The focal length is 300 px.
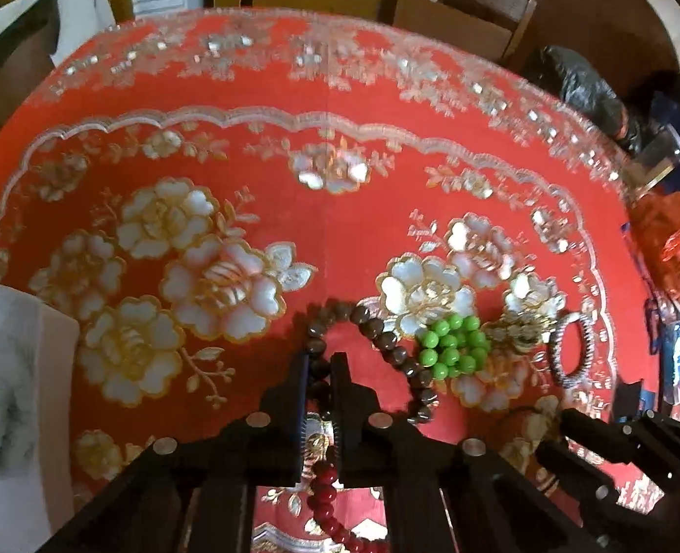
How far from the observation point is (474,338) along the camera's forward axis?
5.83 inches

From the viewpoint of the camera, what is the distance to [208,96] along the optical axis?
196 mm

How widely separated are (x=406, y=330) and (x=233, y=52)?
301 millimetres

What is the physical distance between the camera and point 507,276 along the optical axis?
18.8 centimetres

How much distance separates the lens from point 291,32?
0.27 meters

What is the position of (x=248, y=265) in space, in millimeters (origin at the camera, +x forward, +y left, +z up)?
(150, 47, 6)

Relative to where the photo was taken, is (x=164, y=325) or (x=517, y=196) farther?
(x=517, y=196)

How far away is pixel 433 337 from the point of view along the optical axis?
0.490ft

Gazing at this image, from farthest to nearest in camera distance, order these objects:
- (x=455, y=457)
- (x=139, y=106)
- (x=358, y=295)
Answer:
(x=139, y=106), (x=358, y=295), (x=455, y=457)

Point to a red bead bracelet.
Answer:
[329, 504]

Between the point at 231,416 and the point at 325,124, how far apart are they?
0.20 metres

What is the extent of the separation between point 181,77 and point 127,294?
8.10 inches

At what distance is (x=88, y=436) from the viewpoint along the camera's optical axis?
96 mm

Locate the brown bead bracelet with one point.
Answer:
(384, 334)

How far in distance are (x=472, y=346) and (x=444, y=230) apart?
0.08 meters

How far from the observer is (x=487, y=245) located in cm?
19.3

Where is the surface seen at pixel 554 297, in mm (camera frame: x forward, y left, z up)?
(193, -169, -15)

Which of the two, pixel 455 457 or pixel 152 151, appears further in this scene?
pixel 152 151

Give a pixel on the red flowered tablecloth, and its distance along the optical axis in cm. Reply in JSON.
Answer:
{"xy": [242, 159], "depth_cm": 17.6}

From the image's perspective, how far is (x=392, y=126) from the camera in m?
0.22
